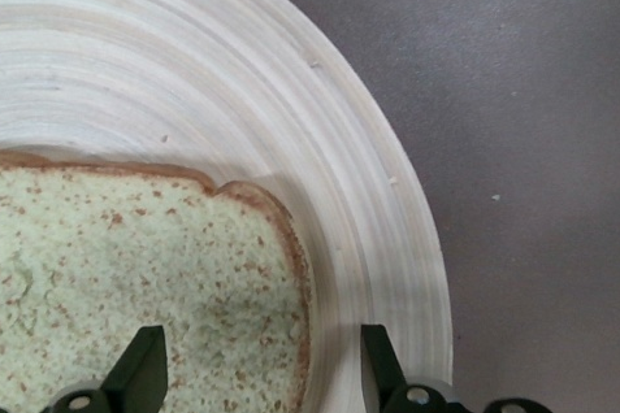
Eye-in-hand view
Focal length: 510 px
Prompt: Looking at the gripper, is the bread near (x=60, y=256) off to its left or its right? Tell me briefly.
Response: Left, that's it.

Prompt: Looking at the gripper, is the plate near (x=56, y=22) off to its left or its right? Tell me briefly.
Response: Left, that's it.

Prompt: I'm the arm. In my wrist camera, how far is the bread above or below where I'm pointing? Tell me briefly.
Response: Estimate: 0.03 metres up.

Prompt: How far is the plate in front of your fingers, counting only the gripper's forward direction? Tell me briefly.
Response: 0.02 metres forward.

Prompt: From the end effector's own viewpoint, up or down to point at the plate? Answer in a sentence.
Response: The answer is up.

